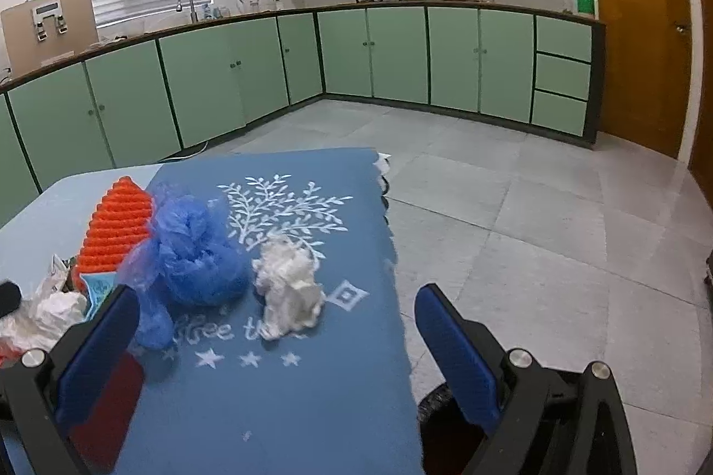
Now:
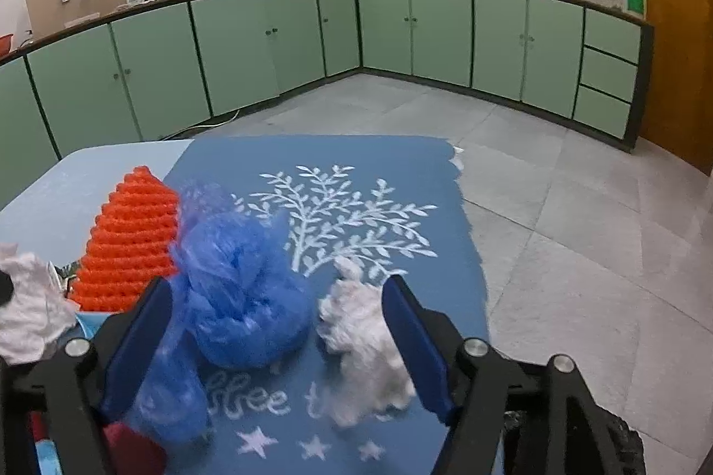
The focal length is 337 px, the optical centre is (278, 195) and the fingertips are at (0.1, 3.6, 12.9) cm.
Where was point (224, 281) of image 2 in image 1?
[181, 235]
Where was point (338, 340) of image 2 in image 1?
[261, 277]
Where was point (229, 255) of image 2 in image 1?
[184, 220]
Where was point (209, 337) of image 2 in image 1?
[172, 273]
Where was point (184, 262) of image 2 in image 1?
[156, 228]
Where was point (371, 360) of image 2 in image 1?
[282, 287]
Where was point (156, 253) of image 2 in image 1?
[137, 234]
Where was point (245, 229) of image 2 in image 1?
[194, 204]
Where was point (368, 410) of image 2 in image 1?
[287, 328]
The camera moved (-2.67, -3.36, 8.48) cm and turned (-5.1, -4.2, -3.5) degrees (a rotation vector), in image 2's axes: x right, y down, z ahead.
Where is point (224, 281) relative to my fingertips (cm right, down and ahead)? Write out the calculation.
Match in image 1: (181, 235)
Lens distortion: small
Corrected for the turn = (181, 235) rotated by (5.1, 4.2, 3.5) degrees = (206, 199)
Parallax in y = 199 − 281 = -82 px
Pixels from centre = 199 − 195 = 4 px
Depth = (focal length × move down − pixels from centre × move ahead) ÷ parallax = (337 × (-3.36) − 4 × 8.48) ÷ (-82) = (-1132.32 − 33.92) ÷ (-82) = -1166.24 ÷ (-82) = 14.2 cm
Right of the camera = (x − centre x) × depth ÷ focal length = (224 − 278) × 14.2 ÷ 337 = -2.3 cm
Down from the camera = (y − centre y) × depth ÷ focal length = (281 − 195) × 14.2 ÷ 337 = 3.6 cm
From the fingertips = (right, down, depth) − fingertips = (-2.3, 3.6, 14.2) − (0.1, 3.6, 12.9) = (-2.4, 0.0, 1.3) cm
Between the fingers? maybe
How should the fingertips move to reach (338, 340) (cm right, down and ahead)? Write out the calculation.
Match in image 1: (261, 277)
Lens distortion: too large to triangulate
Depth ≈ 15.1 cm
Right of the camera ≈ 2.9 cm
Down from the camera ≈ 7.0 cm
From the fingertips = (right, down, depth) − fingertips = (2.9, 7.0, 15.1) − (0.1, 3.6, 12.9) = (2.8, 3.4, 2.2) cm
Between the fingers? no
